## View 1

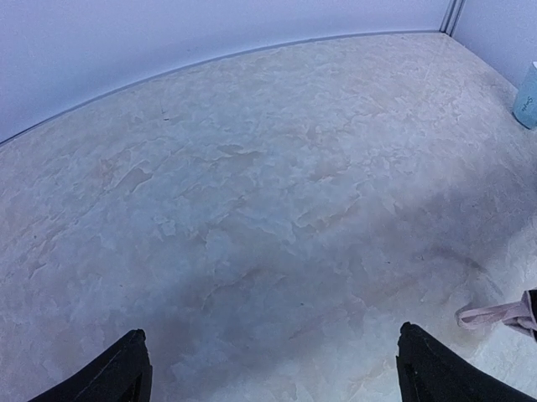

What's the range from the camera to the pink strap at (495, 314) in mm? about 217 mm
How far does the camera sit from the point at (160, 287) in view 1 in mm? about 237 mm
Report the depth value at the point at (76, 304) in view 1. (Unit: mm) about 221 mm
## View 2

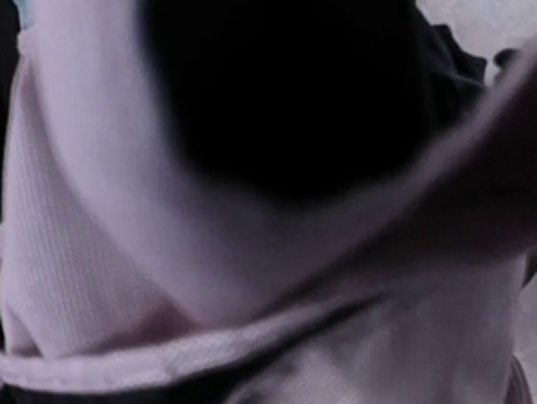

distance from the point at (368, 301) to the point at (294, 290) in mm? about 7 mm
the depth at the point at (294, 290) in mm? about 54 mm
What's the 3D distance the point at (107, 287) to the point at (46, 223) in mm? about 8 mm
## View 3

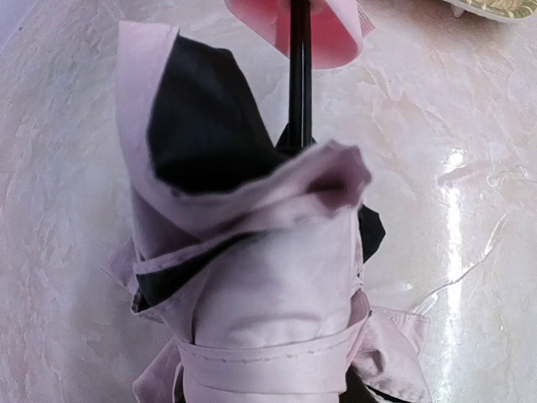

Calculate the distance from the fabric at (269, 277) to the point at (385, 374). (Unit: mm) about 57 mm
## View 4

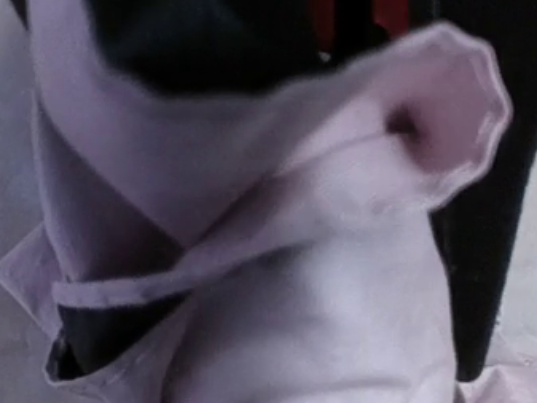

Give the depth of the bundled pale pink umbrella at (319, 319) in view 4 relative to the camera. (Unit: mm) about 51 mm
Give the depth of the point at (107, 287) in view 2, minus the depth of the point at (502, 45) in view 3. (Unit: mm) -93 mm
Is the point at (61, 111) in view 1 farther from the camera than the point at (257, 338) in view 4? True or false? true
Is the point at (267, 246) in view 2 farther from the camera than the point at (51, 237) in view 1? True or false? false
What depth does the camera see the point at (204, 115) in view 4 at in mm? about 46 mm
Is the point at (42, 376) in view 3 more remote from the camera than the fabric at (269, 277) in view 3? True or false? true
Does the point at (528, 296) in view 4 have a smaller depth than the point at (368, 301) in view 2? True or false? false
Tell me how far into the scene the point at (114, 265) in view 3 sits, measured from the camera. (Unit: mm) about 138 mm
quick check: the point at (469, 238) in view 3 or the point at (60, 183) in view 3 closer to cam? the point at (469, 238) in view 3
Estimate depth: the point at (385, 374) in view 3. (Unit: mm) about 74 mm
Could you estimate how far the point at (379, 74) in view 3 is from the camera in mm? about 150 mm
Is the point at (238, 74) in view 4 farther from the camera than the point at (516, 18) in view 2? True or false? false
